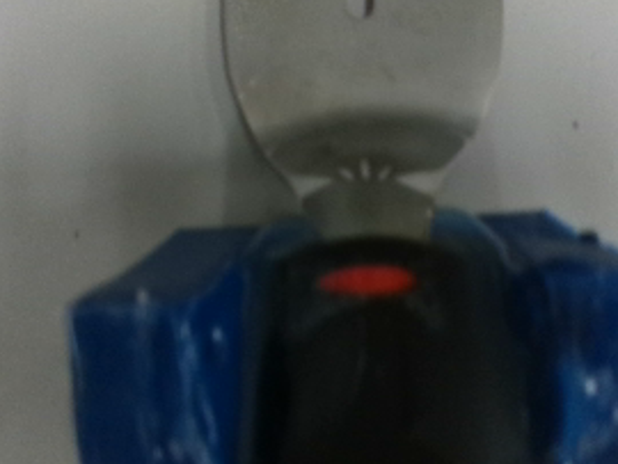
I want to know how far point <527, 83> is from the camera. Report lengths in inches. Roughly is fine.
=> Roughly 4 in.
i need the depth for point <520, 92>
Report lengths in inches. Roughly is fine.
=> Roughly 4 in.
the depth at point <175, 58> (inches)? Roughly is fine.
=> Roughly 4 in.
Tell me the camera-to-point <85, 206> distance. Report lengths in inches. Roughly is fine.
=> Roughly 4 in.
